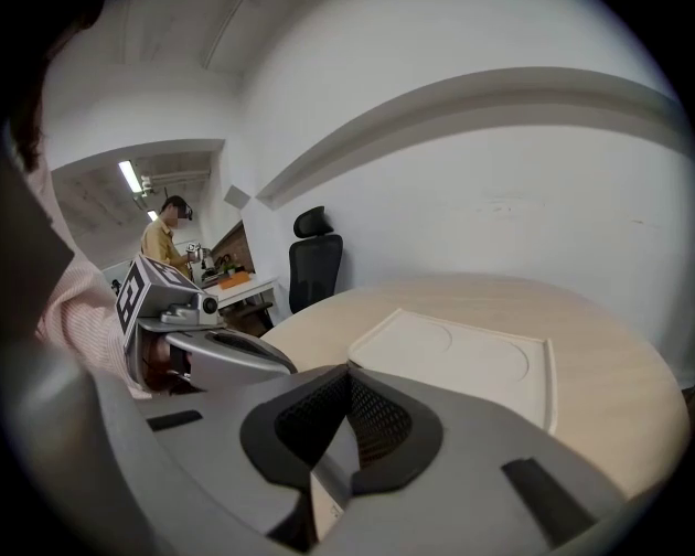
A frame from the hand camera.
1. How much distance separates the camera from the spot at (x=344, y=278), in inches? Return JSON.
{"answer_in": 44.2}
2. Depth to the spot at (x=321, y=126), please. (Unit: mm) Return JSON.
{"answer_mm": 665}
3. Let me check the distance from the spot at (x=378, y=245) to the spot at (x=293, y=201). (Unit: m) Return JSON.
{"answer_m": 0.771}
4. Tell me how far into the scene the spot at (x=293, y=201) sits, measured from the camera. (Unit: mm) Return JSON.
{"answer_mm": 1183}
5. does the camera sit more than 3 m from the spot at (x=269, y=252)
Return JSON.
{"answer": false}
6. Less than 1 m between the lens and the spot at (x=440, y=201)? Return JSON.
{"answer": true}
